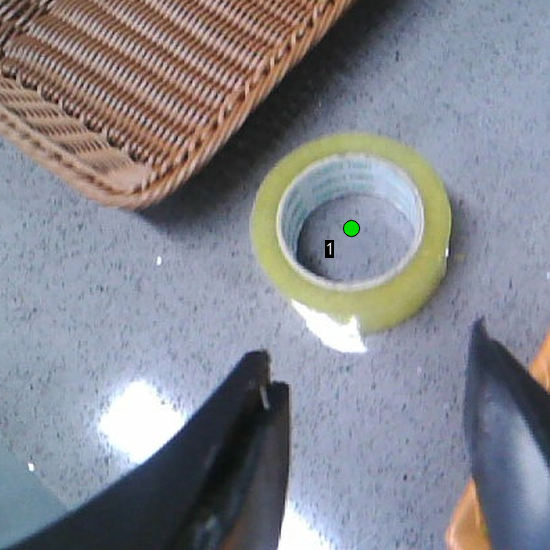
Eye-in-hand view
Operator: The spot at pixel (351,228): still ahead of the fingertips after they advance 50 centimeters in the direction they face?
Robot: No.
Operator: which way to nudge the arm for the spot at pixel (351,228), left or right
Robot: Left, no doubt.
